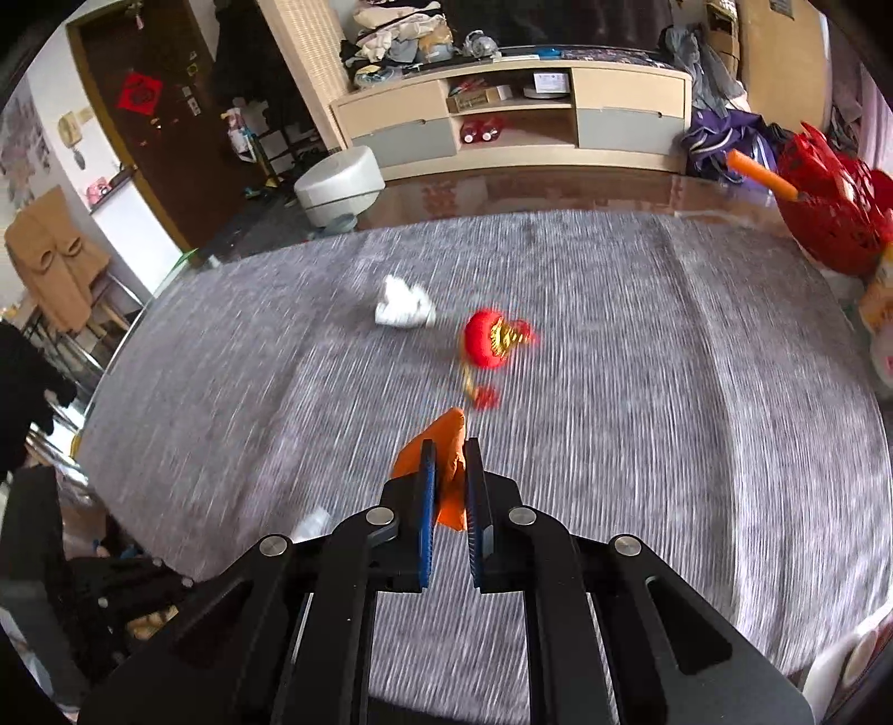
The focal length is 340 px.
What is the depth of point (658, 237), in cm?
25.8
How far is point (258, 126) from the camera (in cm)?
147.5
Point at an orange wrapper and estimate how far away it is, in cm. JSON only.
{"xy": [441, 452], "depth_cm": 11.4}
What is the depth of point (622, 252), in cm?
25.8
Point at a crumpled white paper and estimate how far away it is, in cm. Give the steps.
Pixel: (403, 303)
Opposite edges: (401, 328), (412, 286)
Span in the image = sqrt((412 - 401)**2 + (328 - 286)**2) = 43 px
True span ~ 3.2 cm
Depth = focal length * true span / span in the image = 340 * 3.2 / 43 = 25.3 cm
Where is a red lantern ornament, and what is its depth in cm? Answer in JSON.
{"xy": [489, 343], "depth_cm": 21.0}
